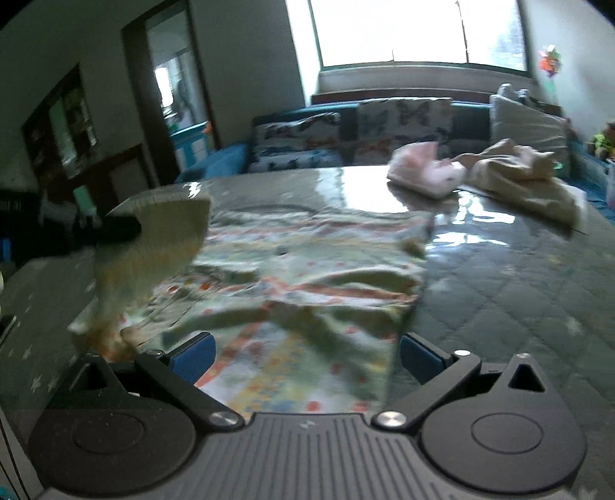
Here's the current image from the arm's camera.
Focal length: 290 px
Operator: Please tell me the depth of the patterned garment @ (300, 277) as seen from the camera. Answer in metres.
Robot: 0.30 m
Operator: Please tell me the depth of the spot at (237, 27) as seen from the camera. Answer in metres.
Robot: 1.54 m
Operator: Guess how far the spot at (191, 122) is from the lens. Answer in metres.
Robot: 3.59 m
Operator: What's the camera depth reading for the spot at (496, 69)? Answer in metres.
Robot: 1.71 m
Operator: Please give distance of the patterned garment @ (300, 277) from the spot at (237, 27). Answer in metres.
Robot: 2.25 m
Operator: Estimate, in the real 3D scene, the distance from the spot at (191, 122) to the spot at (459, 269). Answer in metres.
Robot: 4.35 m
